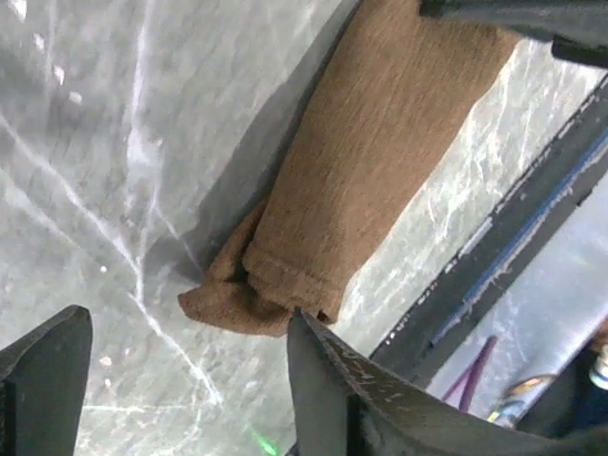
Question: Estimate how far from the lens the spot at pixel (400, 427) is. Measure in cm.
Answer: roughly 7.4 centimeters

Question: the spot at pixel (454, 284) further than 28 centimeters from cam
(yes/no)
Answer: yes

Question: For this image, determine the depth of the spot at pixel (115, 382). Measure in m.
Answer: roughly 0.234 meters

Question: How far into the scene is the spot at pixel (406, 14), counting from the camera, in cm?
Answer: roughly 22.3 centimeters

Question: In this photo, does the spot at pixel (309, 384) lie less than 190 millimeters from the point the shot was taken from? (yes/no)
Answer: yes

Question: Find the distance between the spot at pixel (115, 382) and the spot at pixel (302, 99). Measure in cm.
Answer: roughly 14.5 centimeters

